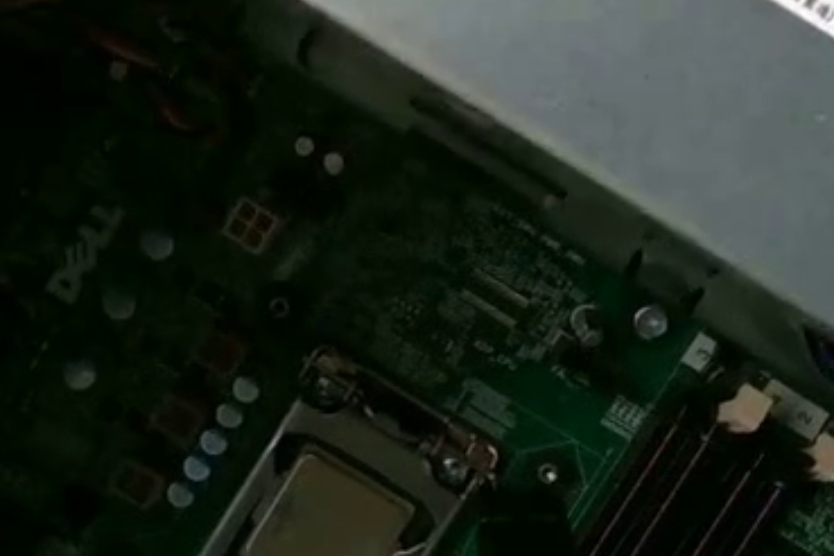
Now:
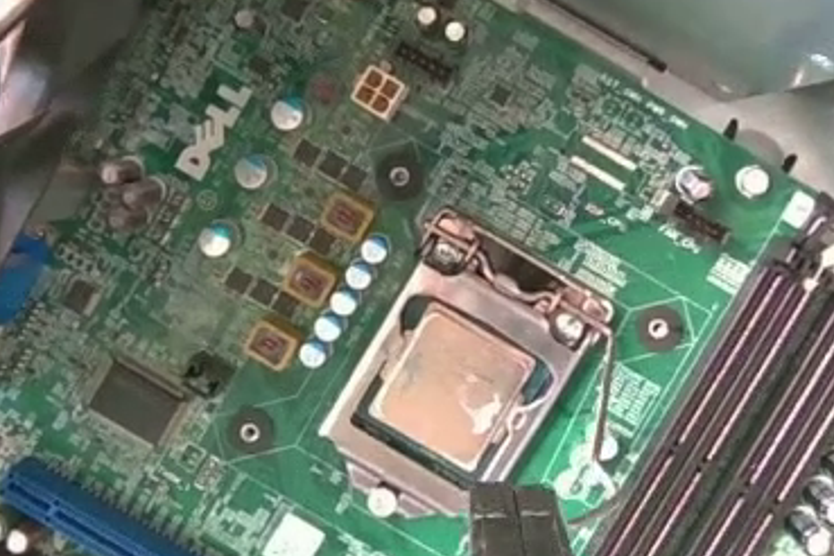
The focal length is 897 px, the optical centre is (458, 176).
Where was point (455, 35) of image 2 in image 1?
[333, 167]
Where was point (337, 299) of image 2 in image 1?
[207, 438]
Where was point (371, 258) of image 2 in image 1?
[244, 397]
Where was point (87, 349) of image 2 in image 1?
out of view
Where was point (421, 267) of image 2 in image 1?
[298, 404]
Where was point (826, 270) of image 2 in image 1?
[720, 426]
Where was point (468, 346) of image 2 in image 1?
[346, 489]
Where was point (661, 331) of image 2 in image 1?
[550, 475]
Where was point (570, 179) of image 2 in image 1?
[459, 314]
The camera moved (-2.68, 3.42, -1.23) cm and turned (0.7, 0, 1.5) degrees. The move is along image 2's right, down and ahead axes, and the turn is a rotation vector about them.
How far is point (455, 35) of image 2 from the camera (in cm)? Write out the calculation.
In image 1: (333, 167)
Lens distortion: small
Corrected for the turn = (333, 167) rotated by (-0.7, 0, -1.5) degrees = (333, 181)
Shift in y = 181 − 35 = 146 px
Pixels from centre = 181 − 176 = 5 px
Depth = (focal length × move down − pixels from centre × move ahead) ÷ shift = (897 × 3.42 − 5 × (-1.23)) ÷ 146 = (3067.74 − (-6.15)) ÷ 146 = 3073.89 ÷ 146 = 21.1 cm
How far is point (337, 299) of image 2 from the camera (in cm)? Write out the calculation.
In image 1: (207, 438)
Lens distortion: small
Corrected for the turn = (207, 438) rotated by (-0.7, 0, -1.5) degrees = (213, 456)
Shift in y = 456 − 299 = 157 px
Pixels from centre = 456 − 176 = 280 px
Depth = (focal length × move down − pixels from centre × move ahead) ÷ shift = (897 × 3.42 − 280 × (-1.23)) ÷ 157 = (3067.74 − (-344.4)) ÷ 157 = 3412.14 ÷ 157 = 21.7 cm
